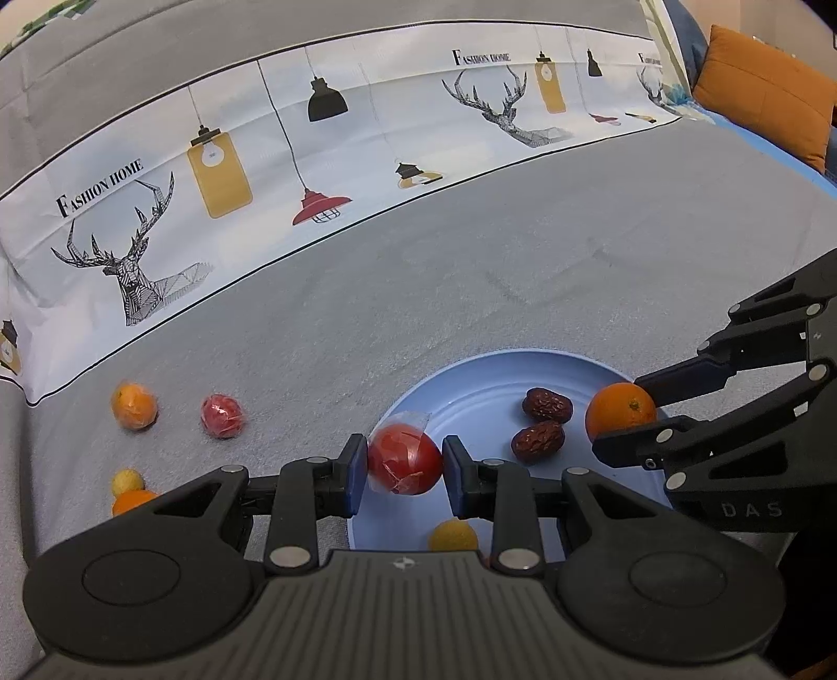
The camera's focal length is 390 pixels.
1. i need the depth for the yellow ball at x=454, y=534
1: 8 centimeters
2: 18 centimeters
2: 18 centimeters
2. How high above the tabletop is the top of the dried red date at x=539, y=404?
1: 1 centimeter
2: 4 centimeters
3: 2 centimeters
3: 2 centimeters
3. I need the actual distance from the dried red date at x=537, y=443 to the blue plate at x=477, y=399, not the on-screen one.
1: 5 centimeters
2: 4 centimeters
1: 5 centimeters
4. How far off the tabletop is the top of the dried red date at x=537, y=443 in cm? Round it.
2 centimeters
